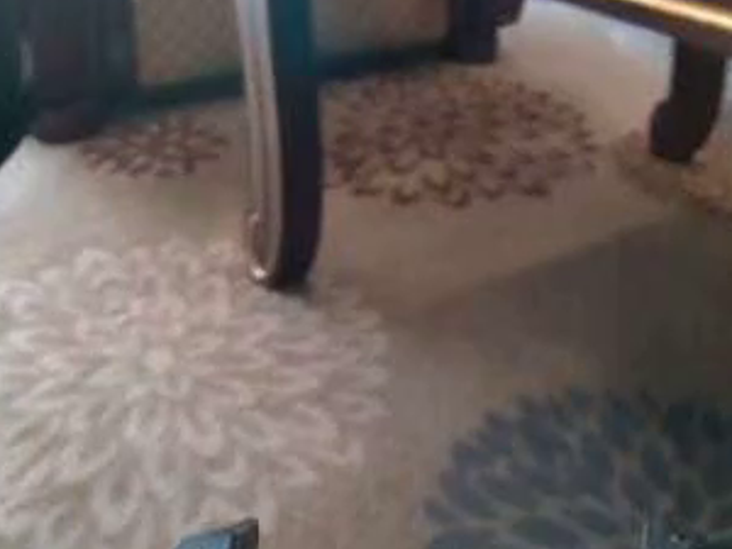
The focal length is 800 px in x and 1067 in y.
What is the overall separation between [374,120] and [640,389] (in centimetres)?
68.7

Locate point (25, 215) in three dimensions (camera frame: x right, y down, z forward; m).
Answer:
(-0.431, -0.056, 1.032)

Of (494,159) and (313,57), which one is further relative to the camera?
(494,159)

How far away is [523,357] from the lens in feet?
2.638

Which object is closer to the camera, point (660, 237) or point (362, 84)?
point (660, 237)

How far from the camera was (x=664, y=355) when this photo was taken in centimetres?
80.8

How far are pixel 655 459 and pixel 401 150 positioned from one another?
0.646 m

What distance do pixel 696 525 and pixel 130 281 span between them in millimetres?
617

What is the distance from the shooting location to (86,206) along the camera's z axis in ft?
3.490

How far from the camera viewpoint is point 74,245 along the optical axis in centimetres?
96.9

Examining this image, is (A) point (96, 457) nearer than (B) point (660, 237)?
Yes

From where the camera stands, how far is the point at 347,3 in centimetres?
144.6

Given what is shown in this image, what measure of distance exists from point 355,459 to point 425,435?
0.070m

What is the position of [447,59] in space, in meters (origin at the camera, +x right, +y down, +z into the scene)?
(0.168, -0.326, 1.611)

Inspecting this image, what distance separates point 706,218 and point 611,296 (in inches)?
10.23

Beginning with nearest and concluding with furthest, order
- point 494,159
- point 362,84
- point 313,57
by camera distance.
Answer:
point 313,57 → point 494,159 → point 362,84

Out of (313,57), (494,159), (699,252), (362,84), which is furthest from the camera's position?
(362,84)

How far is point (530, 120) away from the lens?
4.439 feet

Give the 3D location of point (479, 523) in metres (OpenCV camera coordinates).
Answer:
(0.090, 0.147, 0.620)

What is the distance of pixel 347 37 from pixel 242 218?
0.527 meters

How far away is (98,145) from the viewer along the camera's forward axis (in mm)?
1235

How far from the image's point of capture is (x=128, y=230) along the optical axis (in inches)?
39.56

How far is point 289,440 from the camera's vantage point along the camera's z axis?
694 millimetres
